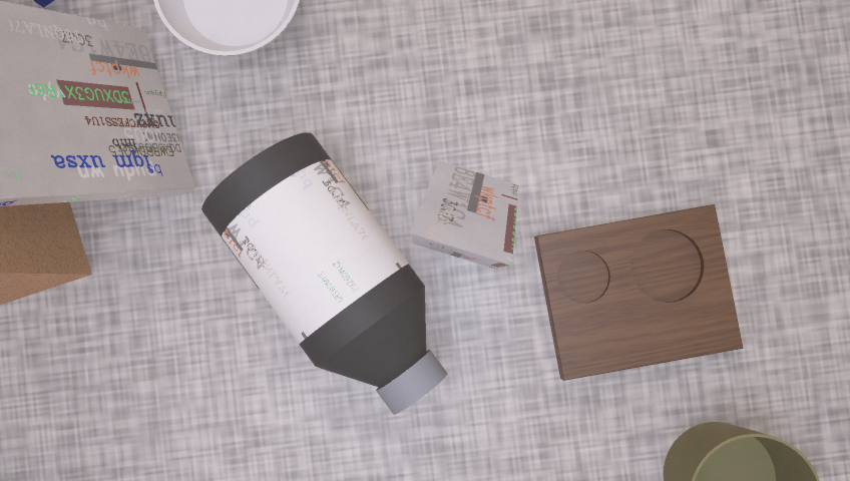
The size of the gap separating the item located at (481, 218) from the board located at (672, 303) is 1.4 cm.
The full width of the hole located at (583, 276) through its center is 2.5 cm.
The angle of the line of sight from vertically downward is 3 degrees.
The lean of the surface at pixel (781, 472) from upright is 4 degrees.
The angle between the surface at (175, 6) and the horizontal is 60 degrees.
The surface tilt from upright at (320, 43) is 90 degrees.
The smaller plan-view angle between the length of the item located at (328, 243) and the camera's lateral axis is 53 degrees.
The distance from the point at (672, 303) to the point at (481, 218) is 10.8 cm.
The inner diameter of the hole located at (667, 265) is 3.5 cm.
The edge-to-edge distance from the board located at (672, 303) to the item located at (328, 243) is 5.7 cm.
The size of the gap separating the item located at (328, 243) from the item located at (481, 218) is 0.7 cm.
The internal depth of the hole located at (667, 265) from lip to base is 0.4 cm.
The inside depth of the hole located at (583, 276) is 0.3 cm.
